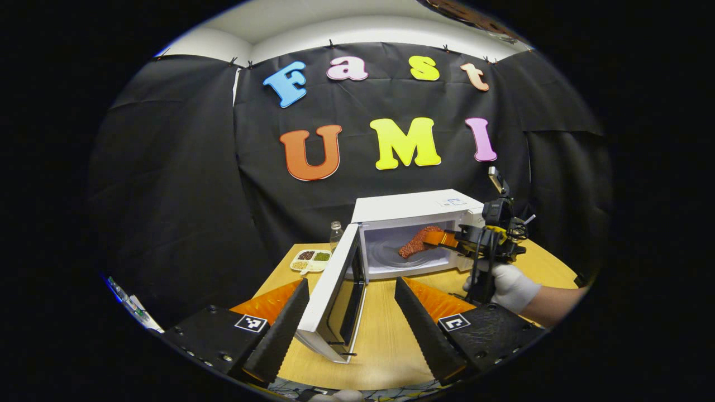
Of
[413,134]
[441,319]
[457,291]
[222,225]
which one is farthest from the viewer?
[413,134]

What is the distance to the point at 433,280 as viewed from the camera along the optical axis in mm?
471

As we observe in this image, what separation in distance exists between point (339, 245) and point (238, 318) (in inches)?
10.94

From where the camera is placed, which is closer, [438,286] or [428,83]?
[438,286]

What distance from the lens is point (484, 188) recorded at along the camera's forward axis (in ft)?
2.683

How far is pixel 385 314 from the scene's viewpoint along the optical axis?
14.54 inches

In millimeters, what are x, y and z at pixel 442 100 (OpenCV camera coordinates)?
(484, -652, 753)

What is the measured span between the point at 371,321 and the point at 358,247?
0.226 meters

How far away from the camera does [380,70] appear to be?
27.89 inches

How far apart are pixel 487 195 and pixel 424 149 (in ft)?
1.566

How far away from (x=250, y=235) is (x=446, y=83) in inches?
57.72

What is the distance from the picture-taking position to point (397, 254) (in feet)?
1.942

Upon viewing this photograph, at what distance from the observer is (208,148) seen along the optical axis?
1.906ft

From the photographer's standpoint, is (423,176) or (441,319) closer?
(441,319)

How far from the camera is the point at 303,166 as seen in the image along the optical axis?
31.71 inches

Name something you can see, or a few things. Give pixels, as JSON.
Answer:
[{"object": "worktop", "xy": [385, 340]}, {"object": "microwave oven", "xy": [415, 234]}]

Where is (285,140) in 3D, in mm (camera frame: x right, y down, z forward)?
(-341, -350, 772)

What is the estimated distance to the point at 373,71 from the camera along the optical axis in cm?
71.0
